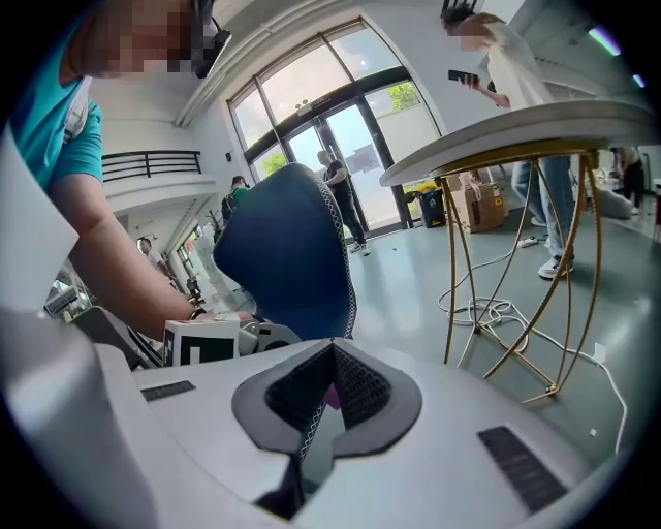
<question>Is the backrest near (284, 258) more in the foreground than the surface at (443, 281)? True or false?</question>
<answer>True</answer>
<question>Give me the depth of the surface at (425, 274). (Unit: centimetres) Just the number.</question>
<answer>109.1</answer>
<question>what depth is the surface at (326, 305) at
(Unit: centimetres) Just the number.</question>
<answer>39.9</answer>
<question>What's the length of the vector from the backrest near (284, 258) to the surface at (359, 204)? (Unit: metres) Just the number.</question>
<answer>2.396</answer>
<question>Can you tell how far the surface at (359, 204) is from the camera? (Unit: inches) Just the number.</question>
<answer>98.7</answer>
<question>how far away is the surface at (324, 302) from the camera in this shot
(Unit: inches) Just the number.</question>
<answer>15.7</answer>
